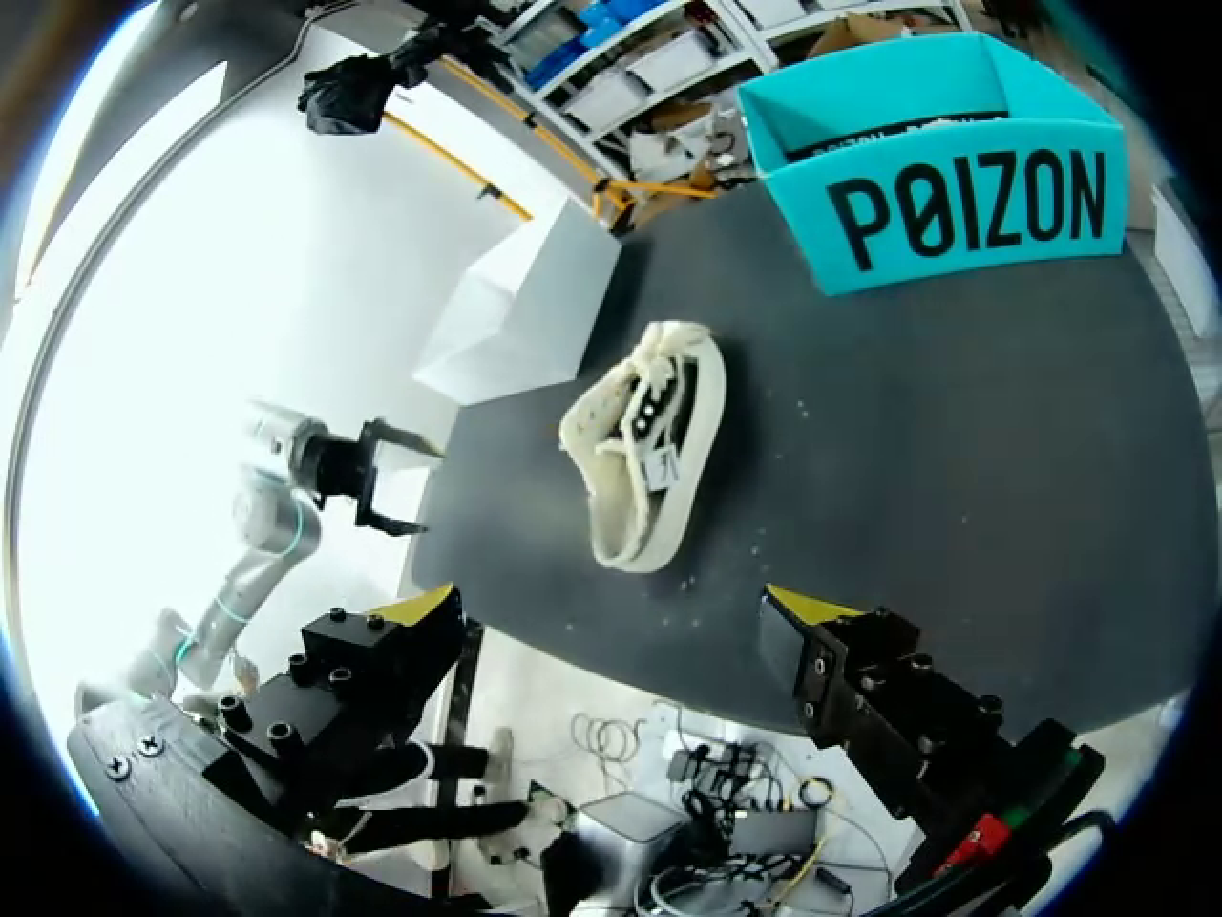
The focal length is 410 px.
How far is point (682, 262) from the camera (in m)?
0.526
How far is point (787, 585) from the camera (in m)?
0.280
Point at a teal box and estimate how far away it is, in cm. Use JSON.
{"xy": [884, 199], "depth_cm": 21.9}
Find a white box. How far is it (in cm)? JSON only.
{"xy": [510, 333], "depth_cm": 50.7}
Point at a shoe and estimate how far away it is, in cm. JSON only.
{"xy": [638, 434], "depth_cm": 33.3}
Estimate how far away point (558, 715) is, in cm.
125.2
